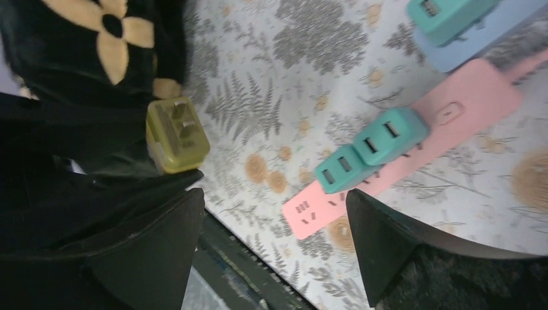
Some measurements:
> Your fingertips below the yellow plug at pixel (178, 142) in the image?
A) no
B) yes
B) yes
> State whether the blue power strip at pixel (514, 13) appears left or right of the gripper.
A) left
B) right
B) right
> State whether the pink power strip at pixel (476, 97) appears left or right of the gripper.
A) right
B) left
A) right
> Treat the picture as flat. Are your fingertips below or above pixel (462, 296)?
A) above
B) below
A) above
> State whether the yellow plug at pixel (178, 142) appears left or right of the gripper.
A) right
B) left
B) left
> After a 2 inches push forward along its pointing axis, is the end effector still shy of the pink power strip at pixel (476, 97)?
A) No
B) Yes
B) Yes
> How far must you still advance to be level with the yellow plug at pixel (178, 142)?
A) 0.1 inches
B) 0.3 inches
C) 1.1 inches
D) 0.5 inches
C) 1.1 inches
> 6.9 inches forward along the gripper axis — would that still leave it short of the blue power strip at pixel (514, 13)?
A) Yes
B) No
B) No
